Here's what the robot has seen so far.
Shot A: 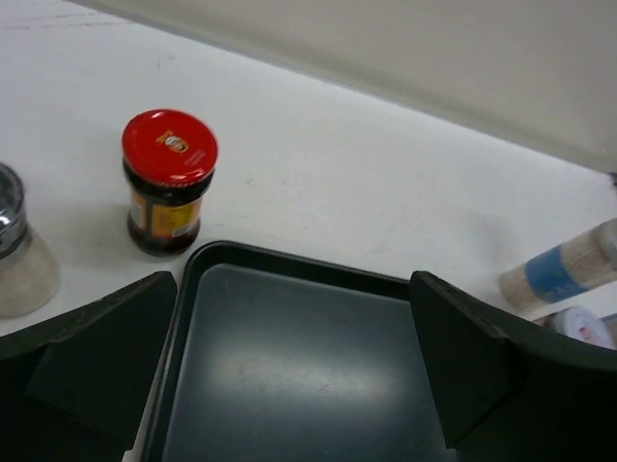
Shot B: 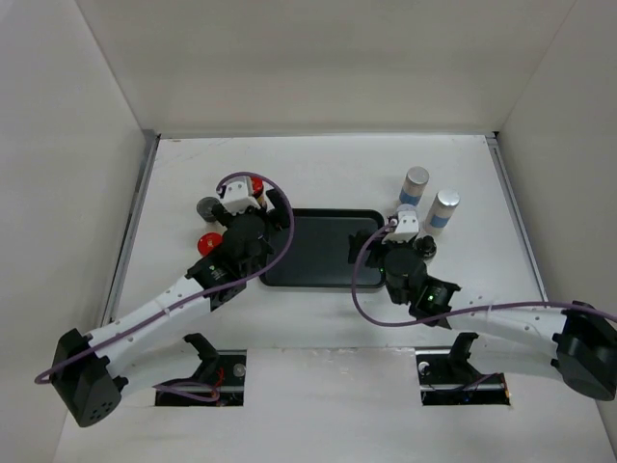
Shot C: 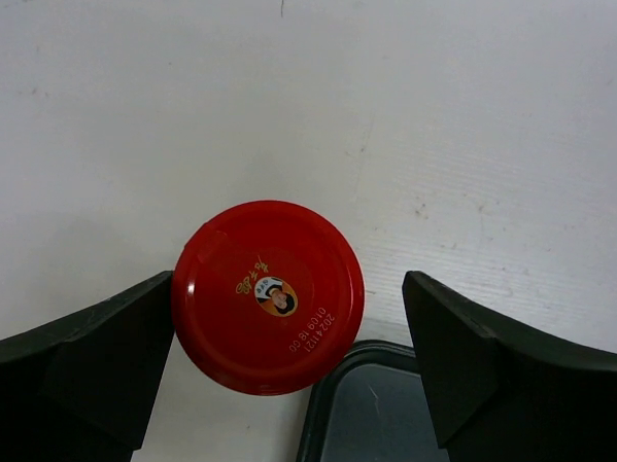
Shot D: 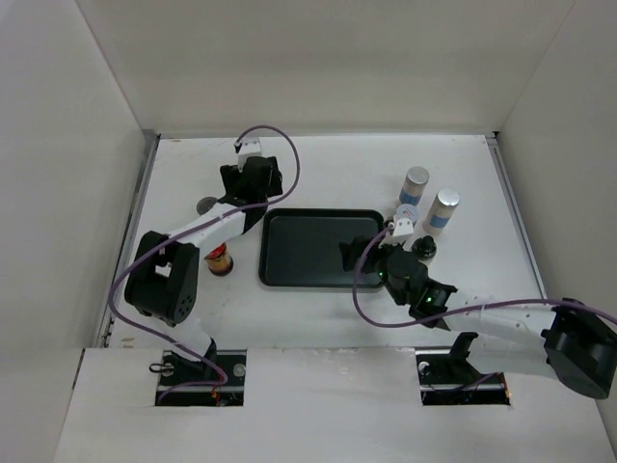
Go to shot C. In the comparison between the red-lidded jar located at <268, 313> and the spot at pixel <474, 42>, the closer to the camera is the red-lidded jar located at <268, 313>.
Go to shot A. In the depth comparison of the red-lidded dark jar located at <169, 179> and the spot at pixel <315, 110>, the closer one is the red-lidded dark jar located at <169, 179>.
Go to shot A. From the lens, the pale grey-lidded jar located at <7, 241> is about 9.3 inches away.
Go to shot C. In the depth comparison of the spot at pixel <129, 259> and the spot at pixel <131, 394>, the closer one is the spot at pixel <131, 394>.
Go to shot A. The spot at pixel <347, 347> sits 15.8 inches from the camera.
